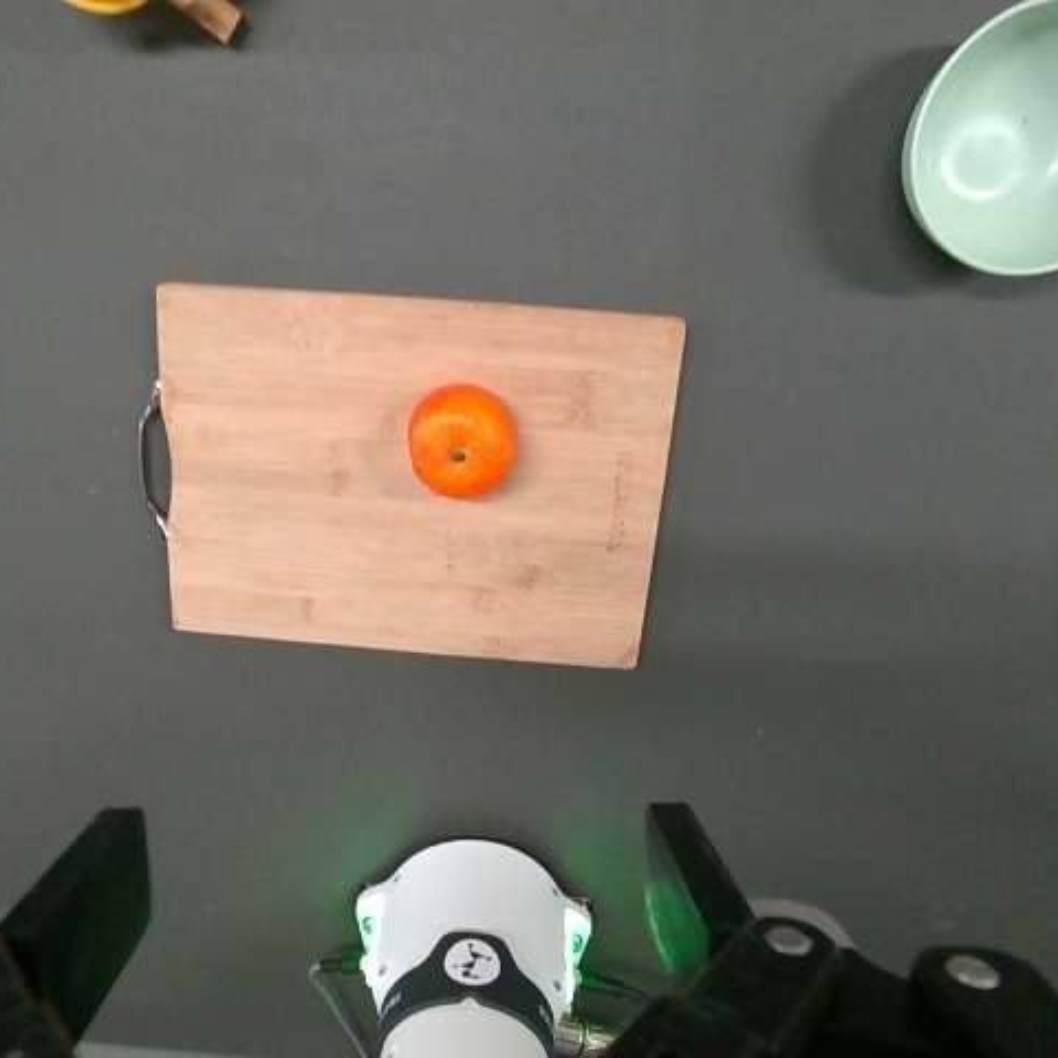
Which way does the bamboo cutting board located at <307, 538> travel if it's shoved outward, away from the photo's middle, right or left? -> left
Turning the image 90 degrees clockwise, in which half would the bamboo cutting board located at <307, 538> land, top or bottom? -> top
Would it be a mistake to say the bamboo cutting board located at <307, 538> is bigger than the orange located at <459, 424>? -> no
